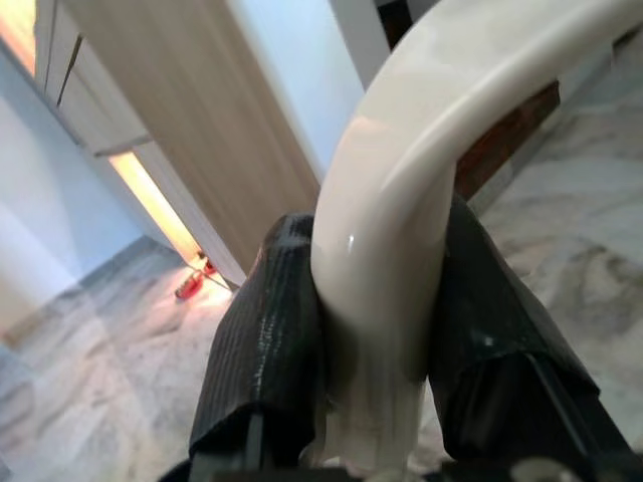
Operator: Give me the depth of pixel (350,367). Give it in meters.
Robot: ~0.071 meters.
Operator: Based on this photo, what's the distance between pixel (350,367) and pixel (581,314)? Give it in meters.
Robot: ~1.095 meters.
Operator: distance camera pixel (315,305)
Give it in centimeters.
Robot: ~6.5 centimeters.
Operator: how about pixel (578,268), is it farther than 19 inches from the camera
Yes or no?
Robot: Yes.
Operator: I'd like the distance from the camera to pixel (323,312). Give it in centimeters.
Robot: ~6.7 centimeters.
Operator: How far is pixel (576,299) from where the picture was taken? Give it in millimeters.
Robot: ~992 millimeters.
